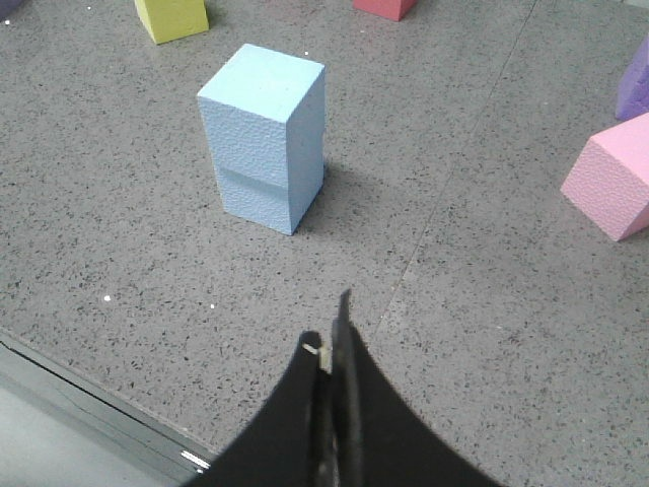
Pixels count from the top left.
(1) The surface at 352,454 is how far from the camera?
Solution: 7.0 cm
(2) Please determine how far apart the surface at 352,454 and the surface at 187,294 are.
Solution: 29.8 cm
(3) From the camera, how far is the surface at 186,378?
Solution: 31.5 cm
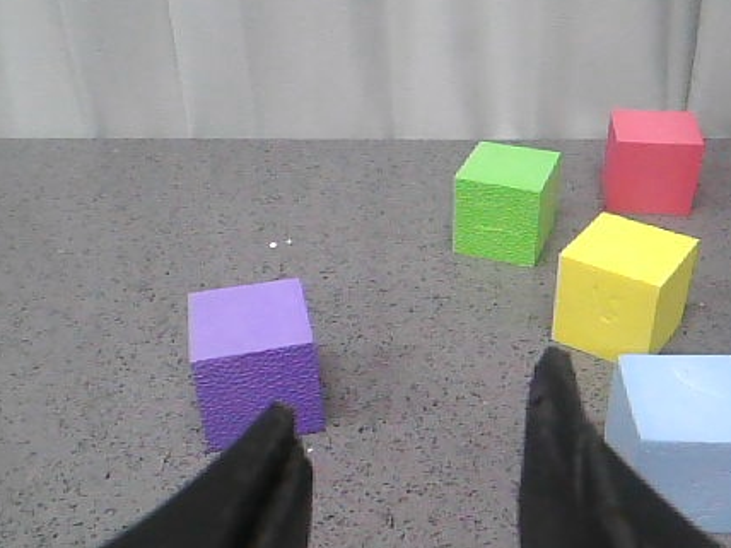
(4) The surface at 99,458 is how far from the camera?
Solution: 44.2 cm
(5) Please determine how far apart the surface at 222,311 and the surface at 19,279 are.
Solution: 21.6 cm
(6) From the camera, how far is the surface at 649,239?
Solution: 47.5 cm
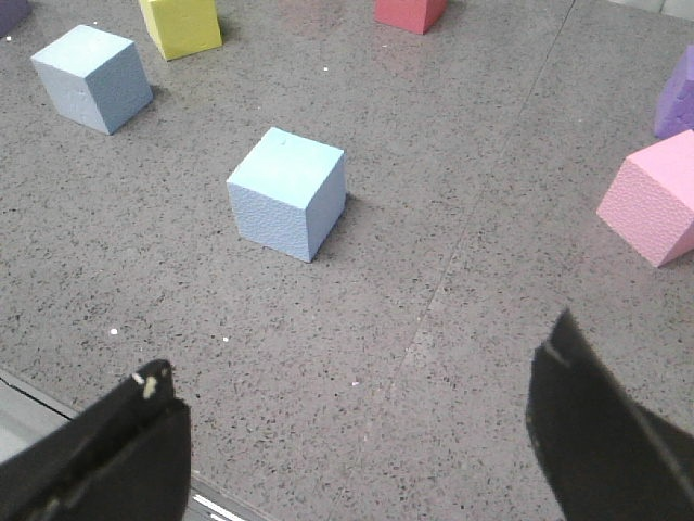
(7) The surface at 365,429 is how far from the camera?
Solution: 31.2 cm
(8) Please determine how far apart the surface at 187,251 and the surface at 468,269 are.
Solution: 20.5 cm
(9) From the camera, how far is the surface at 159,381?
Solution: 10.3 cm
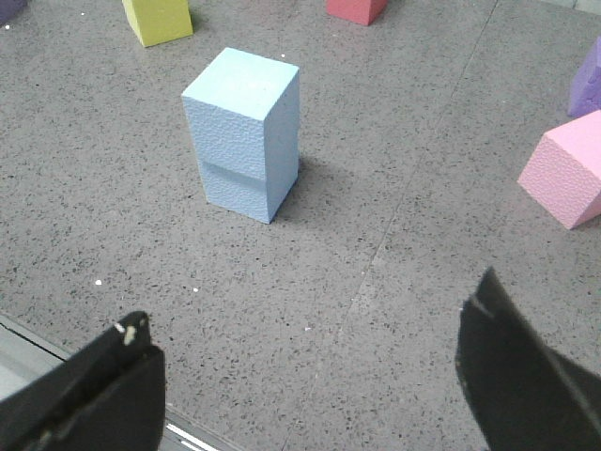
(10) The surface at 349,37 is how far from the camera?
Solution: 55.2 cm
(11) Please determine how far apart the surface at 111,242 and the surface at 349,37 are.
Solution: 36.2 cm
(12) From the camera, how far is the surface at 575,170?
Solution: 35.6 cm
